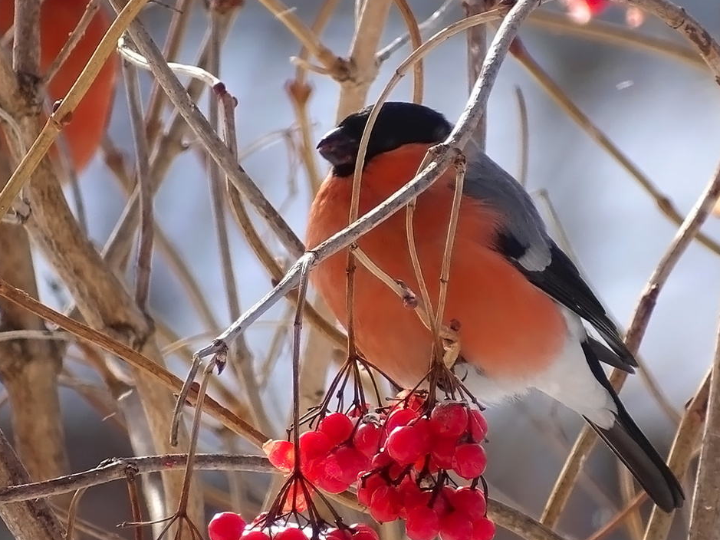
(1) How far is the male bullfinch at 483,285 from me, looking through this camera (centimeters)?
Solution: Depth: 52.5cm.
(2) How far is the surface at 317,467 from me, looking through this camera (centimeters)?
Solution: Depth: 36.2cm.
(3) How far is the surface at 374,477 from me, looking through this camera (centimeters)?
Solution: Depth: 36.5cm.
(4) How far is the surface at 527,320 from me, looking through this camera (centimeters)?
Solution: Depth: 53.8cm.
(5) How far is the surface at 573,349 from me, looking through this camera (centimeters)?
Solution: Depth: 56.2cm.
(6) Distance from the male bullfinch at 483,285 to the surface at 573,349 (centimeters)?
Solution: Around 5.2cm.
